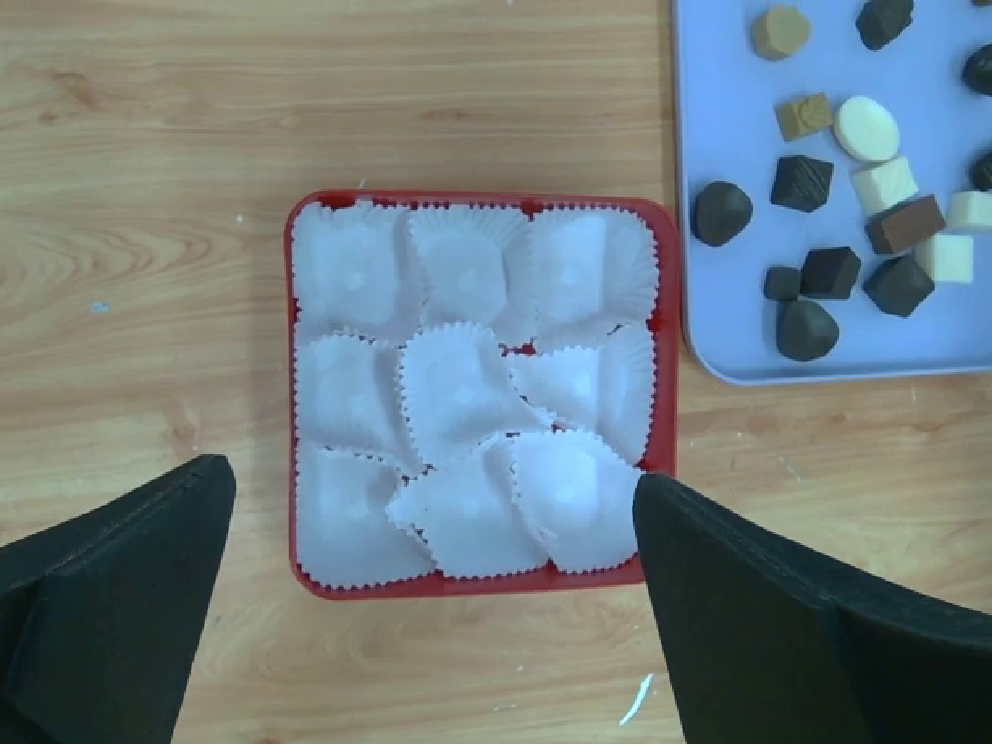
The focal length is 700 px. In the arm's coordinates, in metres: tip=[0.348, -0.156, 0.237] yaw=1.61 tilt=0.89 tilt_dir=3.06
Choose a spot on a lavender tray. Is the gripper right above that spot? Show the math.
Lavender tray: pixel (966, 332)
Spot straight below the gripper: (378, 433)
Error right in the picture ≈ 0.350 m
Error up in the picture ≈ 0.061 m
Picture right, in the arm's axes = (cos(yaw), sin(yaw)) = (cos(1.61), sin(1.61)) = (-0.039, 0.999)
Picture up, in the arm's axes = (-sin(yaw), cos(yaw)) = (-0.999, -0.039)
Move = error right × picture right + error up × picture up = 0.350 × (-0.039, 0.999) + 0.061 × (-0.999, -0.039) = (-0.075, 0.347) m
Target = tip + move = (0.348, -0.156) + (-0.075, 0.347) = (0.273, 0.191) m
Distance to move = √((-0.075)² + 0.347²) = 0.355 m
Lined up (within 0.02 m)? 0.355 ≥ 0.02, so no
